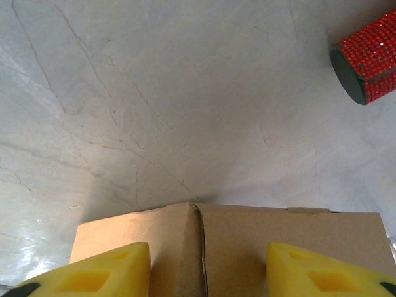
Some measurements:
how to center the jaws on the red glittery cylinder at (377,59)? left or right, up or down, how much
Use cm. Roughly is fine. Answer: Roughly 8 centimeters to the right and 6 centimeters up.
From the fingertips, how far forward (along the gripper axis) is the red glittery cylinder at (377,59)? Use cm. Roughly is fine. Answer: 7 centimeters.
